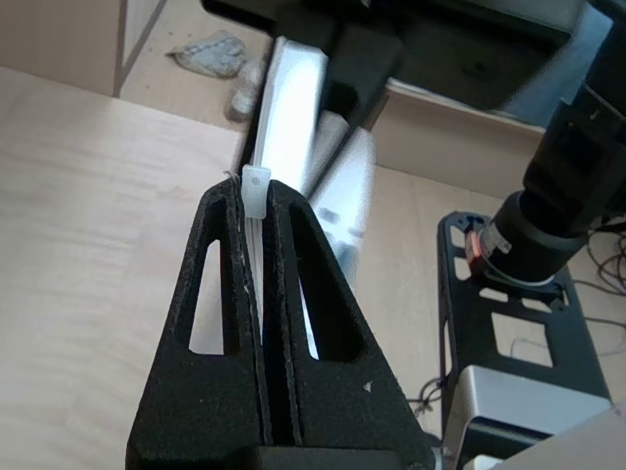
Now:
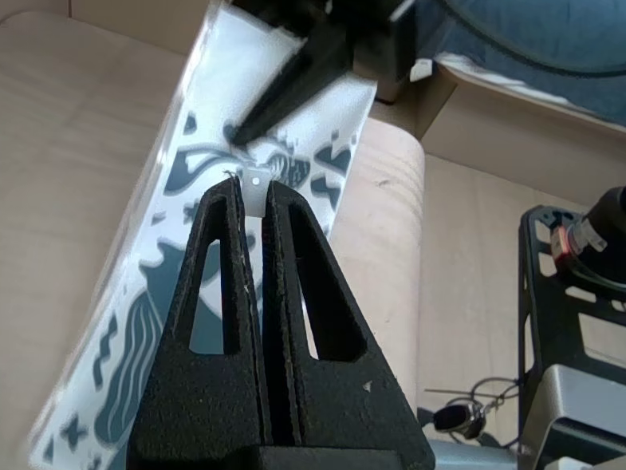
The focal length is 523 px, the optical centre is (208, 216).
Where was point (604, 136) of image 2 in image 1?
[528, 137]
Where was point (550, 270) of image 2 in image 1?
[465, 273]
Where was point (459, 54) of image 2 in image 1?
hidden
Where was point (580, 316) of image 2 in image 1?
[494, 315]
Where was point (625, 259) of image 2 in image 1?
[530, 259]
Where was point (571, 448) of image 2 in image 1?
[486, 445]
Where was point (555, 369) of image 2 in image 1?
[470, 370]
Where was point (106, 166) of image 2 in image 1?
[1, 206]
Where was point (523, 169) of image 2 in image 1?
[458, 172]
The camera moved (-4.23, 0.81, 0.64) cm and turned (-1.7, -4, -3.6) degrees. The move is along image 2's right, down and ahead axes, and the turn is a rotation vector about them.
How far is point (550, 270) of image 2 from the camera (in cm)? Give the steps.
Same point in image 1: (465, 273)
Lens distortion: small
Corrected for the turn = (465, 273) rotated by (1.7, 4, 3.6) degrees = (507, 277)
Shift in x = 507 - 550 = -43 px
Pixels from centre = 507 - 208 = 299 px
Depth = (focal length · move right - pixels from centre · move ahead) / shift = (523 · (-4.23) - 299 · 0.64) / (-43) = (-2212.29 - 191.36) / (-43) = -2403.65 / (-43) = 55.9 cm
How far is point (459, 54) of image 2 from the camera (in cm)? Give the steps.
Same point in image 1: hidden, so can't triangulate
Depth ≈ 124.9 cm
